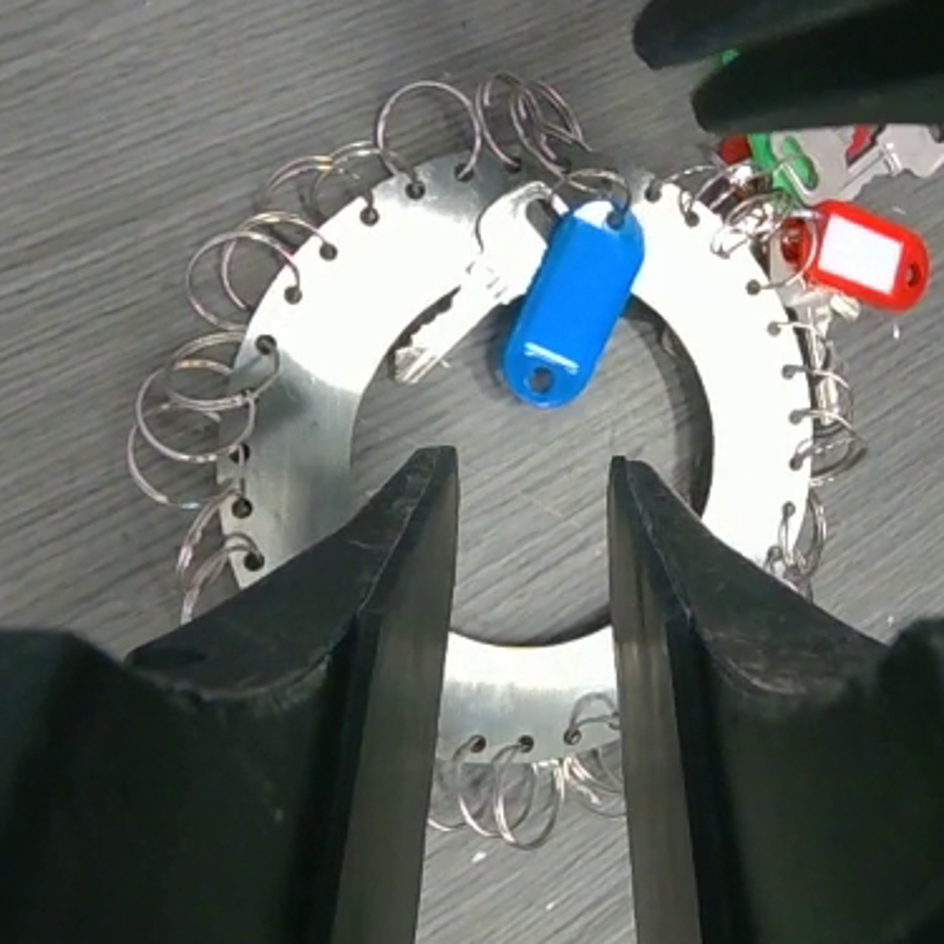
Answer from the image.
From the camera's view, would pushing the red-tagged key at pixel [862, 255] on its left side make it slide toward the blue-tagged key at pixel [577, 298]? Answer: no
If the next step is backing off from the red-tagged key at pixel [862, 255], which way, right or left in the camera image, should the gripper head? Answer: left
